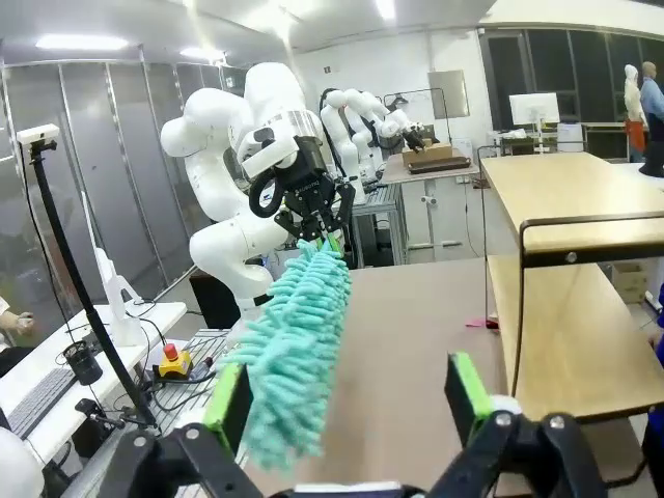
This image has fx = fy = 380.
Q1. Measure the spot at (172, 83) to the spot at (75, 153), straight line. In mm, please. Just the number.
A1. 1714

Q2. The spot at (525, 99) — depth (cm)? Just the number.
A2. 464.5

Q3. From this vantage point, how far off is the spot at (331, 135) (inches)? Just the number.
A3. 85.1

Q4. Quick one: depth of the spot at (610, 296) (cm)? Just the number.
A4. 44.5

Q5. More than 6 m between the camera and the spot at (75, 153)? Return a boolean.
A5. False

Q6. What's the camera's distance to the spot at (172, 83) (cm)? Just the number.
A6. 382.2

